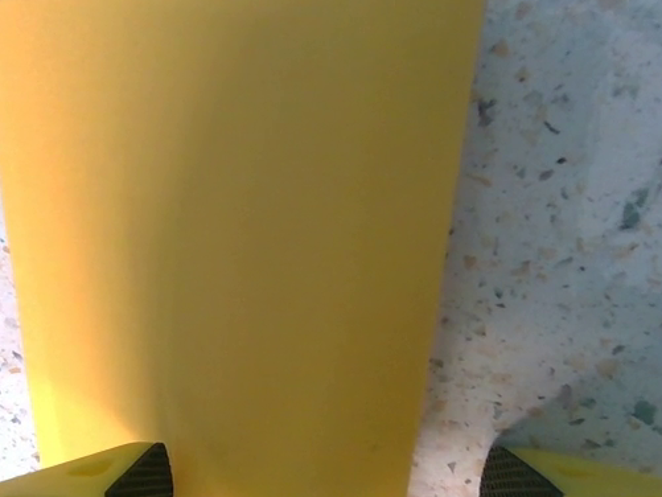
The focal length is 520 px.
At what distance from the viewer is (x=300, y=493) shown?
9.6 cm

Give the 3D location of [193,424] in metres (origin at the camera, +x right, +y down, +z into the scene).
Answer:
(-0.027, 0.034, 0.098)

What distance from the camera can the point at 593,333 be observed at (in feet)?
0.251

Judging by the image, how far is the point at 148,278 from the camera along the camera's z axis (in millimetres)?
92

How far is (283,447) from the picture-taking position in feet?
0.307

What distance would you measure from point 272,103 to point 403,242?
29mm

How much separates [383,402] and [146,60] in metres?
0.068

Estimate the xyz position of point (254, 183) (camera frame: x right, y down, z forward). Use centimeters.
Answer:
(-1.2, -1.0, 8.3)

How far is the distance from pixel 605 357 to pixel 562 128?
34mm

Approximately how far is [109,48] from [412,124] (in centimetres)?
5.0

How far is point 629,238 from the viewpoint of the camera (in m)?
0.072

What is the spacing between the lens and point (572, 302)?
3.00 inches

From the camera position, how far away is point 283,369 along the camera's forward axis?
89 millimetres

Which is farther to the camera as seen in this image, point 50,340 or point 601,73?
point 50,340

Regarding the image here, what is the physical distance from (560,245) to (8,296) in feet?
0.344

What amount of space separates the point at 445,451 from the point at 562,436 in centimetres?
1.9

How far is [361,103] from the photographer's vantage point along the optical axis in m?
0.076

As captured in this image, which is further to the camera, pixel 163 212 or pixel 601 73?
pixel 163 212

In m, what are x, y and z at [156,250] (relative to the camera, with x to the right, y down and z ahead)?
(-0.031, 0.000, 0.091)

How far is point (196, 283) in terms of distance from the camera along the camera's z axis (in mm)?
90
